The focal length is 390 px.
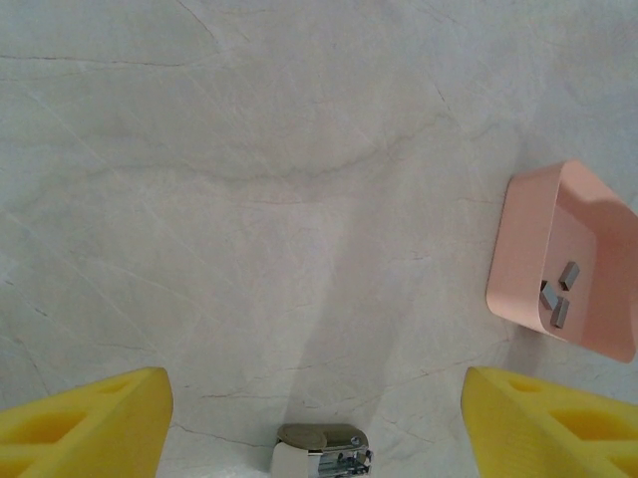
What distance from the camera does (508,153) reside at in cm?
31.7

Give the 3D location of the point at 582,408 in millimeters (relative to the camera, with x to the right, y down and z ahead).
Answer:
(48, 30, 69)

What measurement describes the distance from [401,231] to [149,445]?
0.656 ft

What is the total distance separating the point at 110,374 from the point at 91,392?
101mm

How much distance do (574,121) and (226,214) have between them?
364 mm

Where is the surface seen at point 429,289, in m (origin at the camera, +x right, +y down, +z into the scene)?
(0.079, 0.033, 0.267)

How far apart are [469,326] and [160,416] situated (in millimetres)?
255

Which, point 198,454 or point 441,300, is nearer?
point 198,454

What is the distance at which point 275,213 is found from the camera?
0.671 feet

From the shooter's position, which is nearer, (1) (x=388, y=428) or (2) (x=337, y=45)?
(2) (x=337, y=45)

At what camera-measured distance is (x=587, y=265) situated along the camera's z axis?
0.387 m

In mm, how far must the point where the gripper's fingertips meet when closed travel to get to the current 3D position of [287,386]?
126

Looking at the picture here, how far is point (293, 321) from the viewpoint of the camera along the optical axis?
21.1cm

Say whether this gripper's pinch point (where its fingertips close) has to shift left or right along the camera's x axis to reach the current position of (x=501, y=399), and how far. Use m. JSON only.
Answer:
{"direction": "right", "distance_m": 0.036}

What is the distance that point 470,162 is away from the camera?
290 mm

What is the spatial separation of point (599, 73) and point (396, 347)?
1.238ft

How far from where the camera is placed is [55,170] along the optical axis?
0.153 metres

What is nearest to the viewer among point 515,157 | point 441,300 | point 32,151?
point 32,151

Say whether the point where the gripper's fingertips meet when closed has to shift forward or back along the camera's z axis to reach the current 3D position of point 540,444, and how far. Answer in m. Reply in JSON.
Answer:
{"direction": "back", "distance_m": 0.030}

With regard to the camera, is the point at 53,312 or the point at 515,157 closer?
the point at 53,312

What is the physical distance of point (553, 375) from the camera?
0.359 meters

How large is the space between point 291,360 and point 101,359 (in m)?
0.092

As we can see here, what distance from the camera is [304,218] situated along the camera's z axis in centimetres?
21.4

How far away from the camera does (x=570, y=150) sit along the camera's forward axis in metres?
0.373

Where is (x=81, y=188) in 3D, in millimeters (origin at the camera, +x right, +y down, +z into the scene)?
(-94, -21, 158)

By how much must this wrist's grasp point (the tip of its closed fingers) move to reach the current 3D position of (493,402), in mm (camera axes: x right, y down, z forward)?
(36, -2, -15)

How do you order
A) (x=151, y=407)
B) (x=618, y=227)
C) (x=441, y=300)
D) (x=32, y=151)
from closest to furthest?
1. (x=151, y=407)
2. (x=32, y=151)
3. (x=441, y=300)
4. (x=618, y=227)
